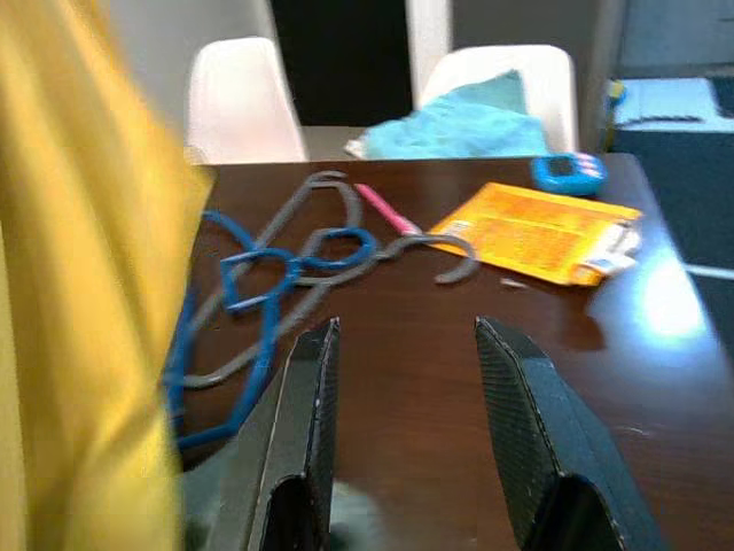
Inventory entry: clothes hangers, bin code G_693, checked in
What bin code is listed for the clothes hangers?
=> The bin code listed for the clothes hangers is G_693.
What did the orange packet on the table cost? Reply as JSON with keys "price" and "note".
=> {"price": null, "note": "can't tell the price from the photo"}
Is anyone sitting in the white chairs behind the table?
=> No, nobody is sitting in them.
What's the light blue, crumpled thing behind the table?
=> A piece of cloth
how far behind the surface at <315, 507>, depth-wise, is the surface at <548, 76> in m? Digits only.
=> 0.720
How far is the thin pink stick at <384, 210> from me, looking through this camera in m? Digits only.
=> 0.455
Which is farther away in this picture, the surface at <248, 462> or the surface at <207, 71>?
=> surface at <207, 71>
